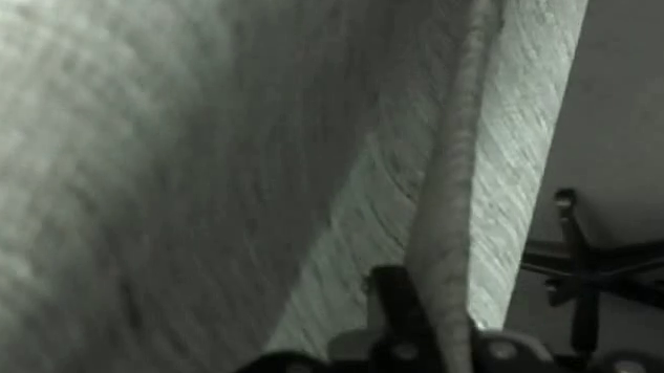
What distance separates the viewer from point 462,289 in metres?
0.148

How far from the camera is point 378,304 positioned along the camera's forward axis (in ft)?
0.496

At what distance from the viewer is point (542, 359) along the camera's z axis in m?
0.129

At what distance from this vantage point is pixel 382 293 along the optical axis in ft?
0.500
